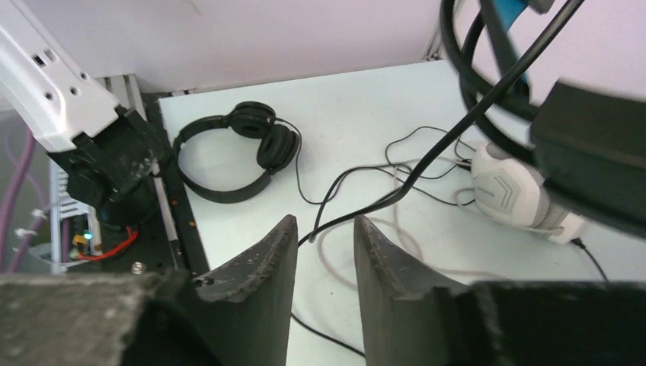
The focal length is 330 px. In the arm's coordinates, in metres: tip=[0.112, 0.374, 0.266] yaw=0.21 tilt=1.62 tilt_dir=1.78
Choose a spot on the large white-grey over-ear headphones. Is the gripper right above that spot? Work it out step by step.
Large white-grey over-ear headphones: at (512, 198)
Going straight down, the gripper lands at: (292, 364)
Error right in the image: about 0.285 m
Error up in the image: about 0.197 m
Image right, in the arm's axes = (cos(yaw), sin(yaw)) = (cos(0.21), sin(0.21)) = (0.978, 0.208)
Image up, in the arm's axes = (-sin(yaw), cos(yaw)) = (-0.208, 0.978)
Move = error right * image right + error up * image up = 0.285 * (0.978, 0.208) + 0.197 * (-0.208, 0.978) = (0.238, 0.252) m
New position = tip + move = (0.112, 0.374) + (0.238, 0.252) = (0.350, 0.626) m
Distance to move = sqrt(0.238^2 + 0.252^2) = 0.347 m
Lined up (within 0.02 m)? 0.347 >= 0.02, so no
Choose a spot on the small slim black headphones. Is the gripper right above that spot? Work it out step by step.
Small slim black headphones: at (252, 118)
Going straight down, the gripper lands at: (292, 364)
Error right in the image: about -0.083 m
Error up in the image: about 0.312 m
Image right, in the arm's axes = (cos(yaw), sin(yaw)) = (cos(0.21), sin(0.21)) = (0.978, 0.208)
Image up, in the arm's axes = (-sin(yaw), cos(yaw)) = (-0.208, 0.978)
Move = error right * image right + error up * image up = -0.083 * (0.978, 0.208) + 0.312 * (-0.208, 0.978) = (-0.146, 0.288) m
New position = tip + move = (0.112, 0.374) + (-0.146, 0.288) = (-0.034, 0.662) m
Distance to move = sqrt((-0.146)^2 + 0.288^2) = 0.323 m
Lined up (within 0.02 m)? 0.323 >= 0.02, so no
